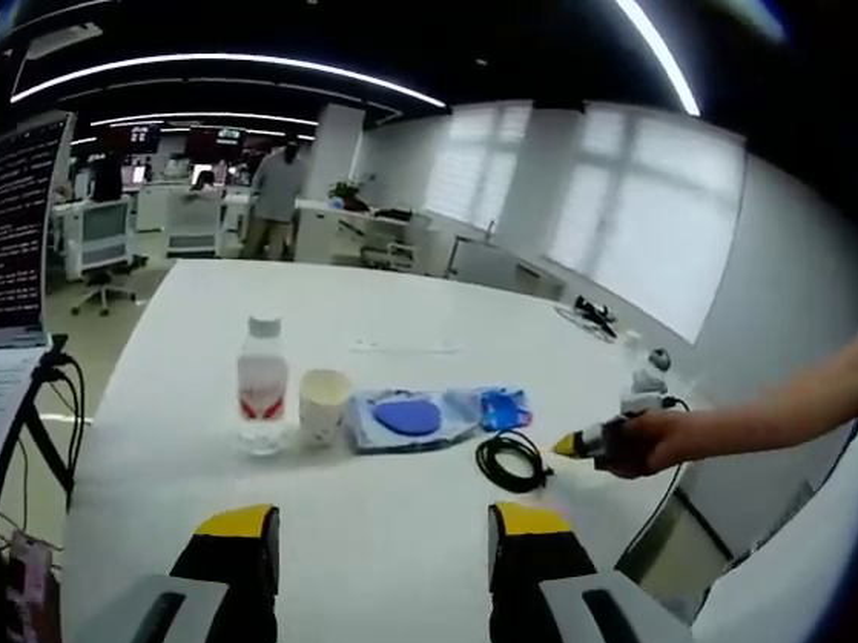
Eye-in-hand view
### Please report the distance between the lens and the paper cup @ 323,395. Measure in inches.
15in

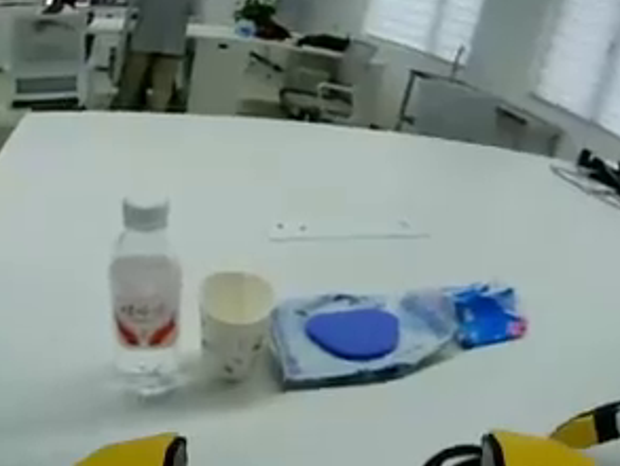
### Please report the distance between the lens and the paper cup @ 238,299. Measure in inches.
15in

